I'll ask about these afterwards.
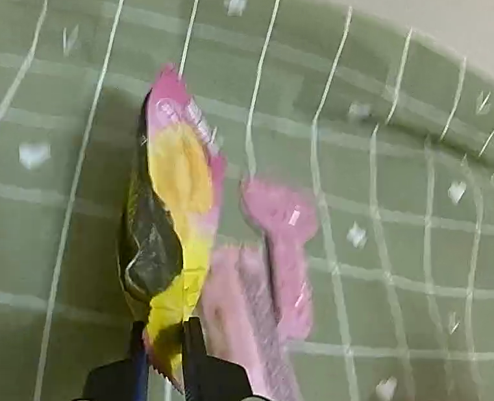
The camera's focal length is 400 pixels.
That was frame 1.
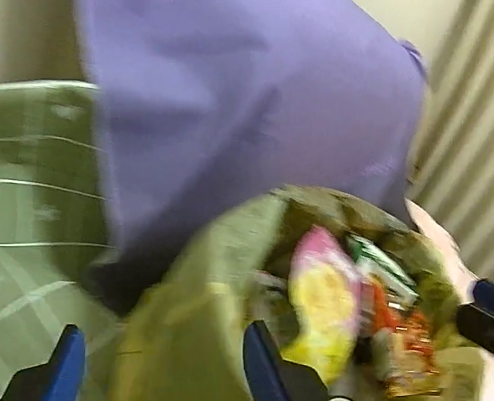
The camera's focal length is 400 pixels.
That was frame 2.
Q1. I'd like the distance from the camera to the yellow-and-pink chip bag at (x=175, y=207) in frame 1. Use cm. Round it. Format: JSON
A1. {"result_cm": 13}

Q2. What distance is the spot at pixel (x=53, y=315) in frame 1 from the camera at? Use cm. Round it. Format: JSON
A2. {"result_cm": 13}

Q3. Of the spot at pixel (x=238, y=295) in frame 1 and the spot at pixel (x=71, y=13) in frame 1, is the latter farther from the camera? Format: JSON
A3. {"result": true}

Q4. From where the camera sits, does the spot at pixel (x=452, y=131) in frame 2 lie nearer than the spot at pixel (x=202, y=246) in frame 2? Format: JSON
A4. {"result": false}

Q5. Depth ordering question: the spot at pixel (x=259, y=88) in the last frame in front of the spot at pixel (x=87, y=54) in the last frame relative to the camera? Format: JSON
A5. {"result": false}

